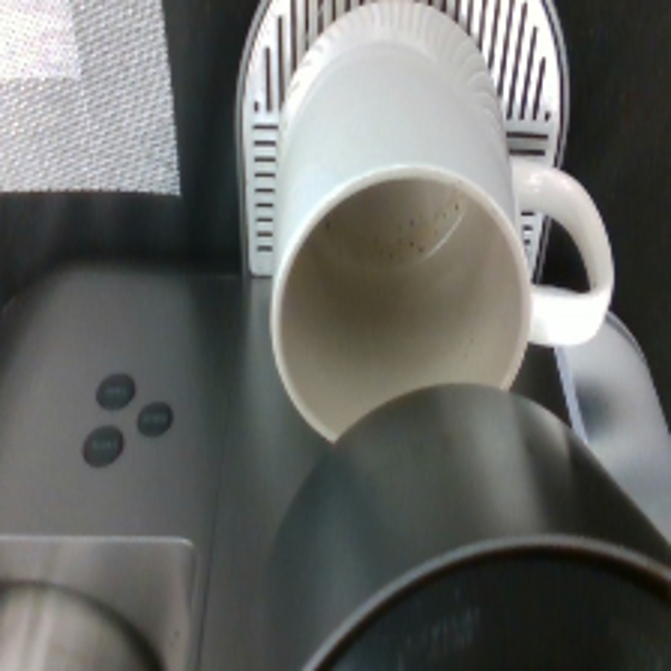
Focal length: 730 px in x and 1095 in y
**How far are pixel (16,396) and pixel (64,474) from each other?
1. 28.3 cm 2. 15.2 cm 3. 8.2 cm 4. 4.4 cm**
4. 4.4 cm

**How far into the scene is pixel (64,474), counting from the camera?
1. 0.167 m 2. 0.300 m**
2. 0.300 m

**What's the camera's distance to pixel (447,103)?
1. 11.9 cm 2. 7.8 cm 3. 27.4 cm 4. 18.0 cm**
3. 27.4 cm

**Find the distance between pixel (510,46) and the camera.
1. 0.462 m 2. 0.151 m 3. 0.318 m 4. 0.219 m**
3. 0.318 m

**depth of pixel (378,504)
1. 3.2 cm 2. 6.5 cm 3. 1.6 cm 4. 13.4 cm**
4. 13.4 cm

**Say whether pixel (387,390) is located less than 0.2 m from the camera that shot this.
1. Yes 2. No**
2. No

